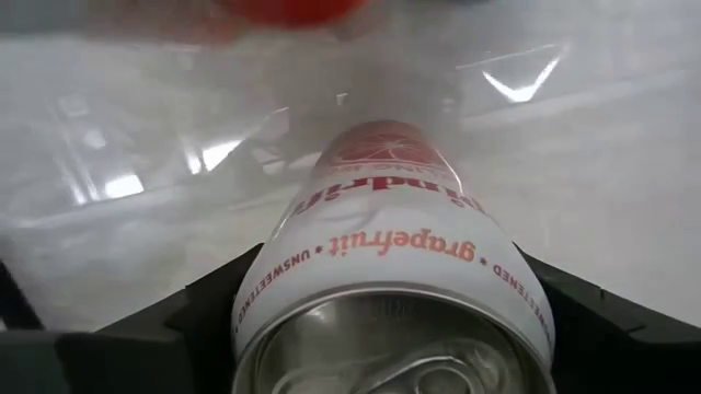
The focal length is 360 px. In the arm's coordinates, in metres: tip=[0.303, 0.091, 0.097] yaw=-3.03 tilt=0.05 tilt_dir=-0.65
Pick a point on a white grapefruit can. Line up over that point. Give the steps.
White grapefruit can: pixel (386, 231)
Going straight down, the gripper lands at: (385, 261)
Offset right in the picture ≈ -0.002 m
Offset up in the picture ≈ 0.026 m
Picture right, in the arm's axes = (cos(yaw), sin(yaw)) = (cos(-3.03), sin(-3.03)) = (-0.994, -0.111)
Picture up, in the arm's axes = (-sin(yaw), cos(yaw)) = (0.111, -0.994)
Move = offset right * picture right + offset up * picture up = -0.002 * (-0.994, -0.111) + 0.026 * (0.111, -0.994) = (0.005, -0.026) m
New position = tip + move = (0.303, 0.091) + (0.005, -0.026) = (0.308, 0.065) m
Distance to move = sqrt(0.005^2 + (-0.026)^2) = 0.026 m
Lined up before moving (within 0.02 m)? 0.026 >= 0.02, so no
